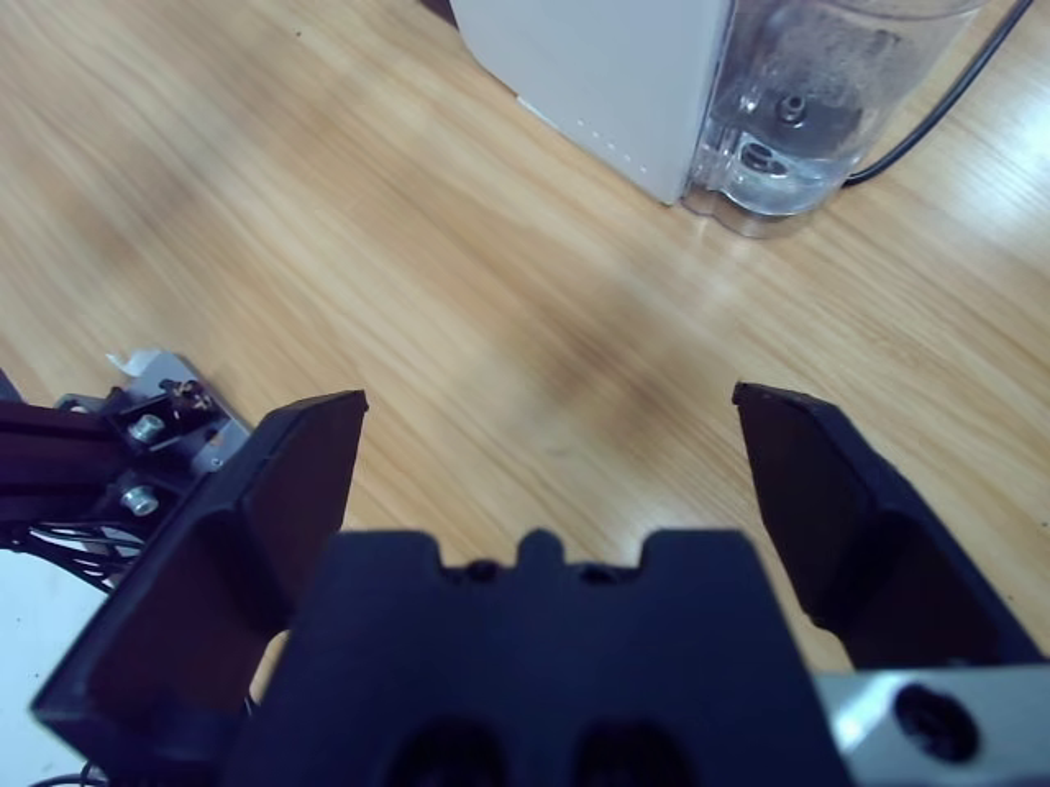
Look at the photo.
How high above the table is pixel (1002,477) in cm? About 0.0 cm
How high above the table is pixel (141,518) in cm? About 3.4 cm
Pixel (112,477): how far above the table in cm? About 4.7 cm
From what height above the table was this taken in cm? About 27.4 cm
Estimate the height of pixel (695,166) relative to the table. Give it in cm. About 3.7 cm
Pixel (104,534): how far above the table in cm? About 4.2 cm
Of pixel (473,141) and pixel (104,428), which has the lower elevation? Pixel (473,141)
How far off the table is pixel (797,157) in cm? About 6.8 cm
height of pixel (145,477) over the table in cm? About 3.9 cm
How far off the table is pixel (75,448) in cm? About 6.9 cm
